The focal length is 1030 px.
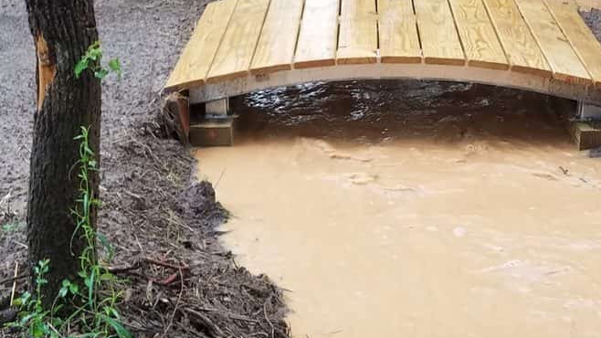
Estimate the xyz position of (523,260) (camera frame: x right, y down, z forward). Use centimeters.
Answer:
(98, 41, 442)

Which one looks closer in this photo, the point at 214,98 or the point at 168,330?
the point at 168,330

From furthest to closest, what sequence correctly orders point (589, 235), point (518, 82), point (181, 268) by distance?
point (518, 82)
point (589, 235)
point (181, 268)

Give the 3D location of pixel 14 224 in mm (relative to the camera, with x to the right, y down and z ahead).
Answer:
(-1038, 203, 4019)

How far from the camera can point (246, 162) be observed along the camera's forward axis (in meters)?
5.60

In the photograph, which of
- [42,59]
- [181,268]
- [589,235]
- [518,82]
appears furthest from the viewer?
[518,82]

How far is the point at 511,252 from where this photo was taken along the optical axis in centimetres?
450

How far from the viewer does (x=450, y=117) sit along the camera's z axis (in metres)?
6.18

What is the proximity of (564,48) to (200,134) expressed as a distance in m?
2.12

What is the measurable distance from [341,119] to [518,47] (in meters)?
1.18

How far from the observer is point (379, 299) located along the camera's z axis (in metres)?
4.21

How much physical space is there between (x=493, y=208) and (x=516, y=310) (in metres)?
0.95

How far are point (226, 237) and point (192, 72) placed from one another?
130cm

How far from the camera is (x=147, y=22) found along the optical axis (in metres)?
7.48

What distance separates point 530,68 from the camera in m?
5.36

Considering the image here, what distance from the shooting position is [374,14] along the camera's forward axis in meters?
6.07

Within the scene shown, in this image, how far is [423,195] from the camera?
5104 millimetres

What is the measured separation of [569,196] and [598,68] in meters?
1.00

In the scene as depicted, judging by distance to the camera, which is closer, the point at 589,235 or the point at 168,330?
the point at 168,330

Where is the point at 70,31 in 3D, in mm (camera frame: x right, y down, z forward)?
(-654, -400, 3125)

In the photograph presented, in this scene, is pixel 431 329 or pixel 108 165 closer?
pixel 431 329

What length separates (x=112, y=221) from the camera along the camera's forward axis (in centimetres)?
426

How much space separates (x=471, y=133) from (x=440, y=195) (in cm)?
92
